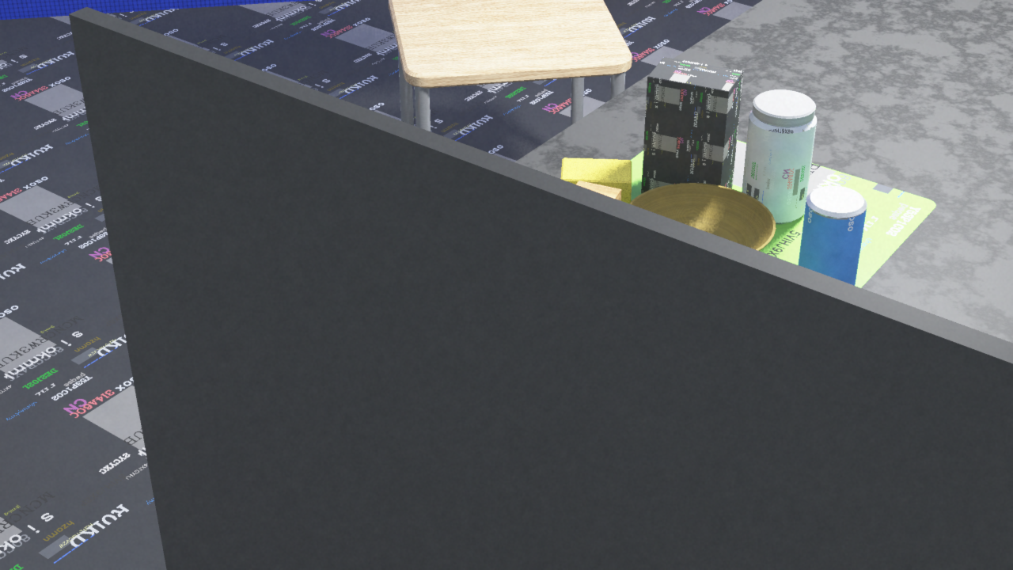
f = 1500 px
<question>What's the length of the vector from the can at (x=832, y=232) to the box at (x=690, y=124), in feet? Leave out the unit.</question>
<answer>0.9</answer>
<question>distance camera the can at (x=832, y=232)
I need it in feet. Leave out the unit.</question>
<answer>5.4</answer>
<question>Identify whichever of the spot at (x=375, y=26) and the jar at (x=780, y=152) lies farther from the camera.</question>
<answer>spot at (x=375, y=26)</answer>
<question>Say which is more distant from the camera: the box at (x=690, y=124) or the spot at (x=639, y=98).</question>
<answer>spot at (x=639, y=98)</answer>
